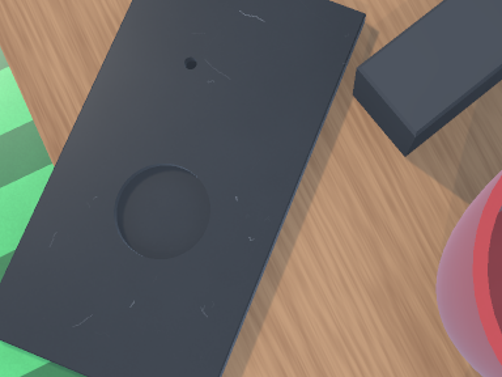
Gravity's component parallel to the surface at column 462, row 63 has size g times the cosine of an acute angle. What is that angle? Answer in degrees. 90°
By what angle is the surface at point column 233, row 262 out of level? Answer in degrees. 0°
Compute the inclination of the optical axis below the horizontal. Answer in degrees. 80°
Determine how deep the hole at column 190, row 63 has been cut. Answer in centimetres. 0.4 cm
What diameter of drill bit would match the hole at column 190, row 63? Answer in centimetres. 0.4 cm
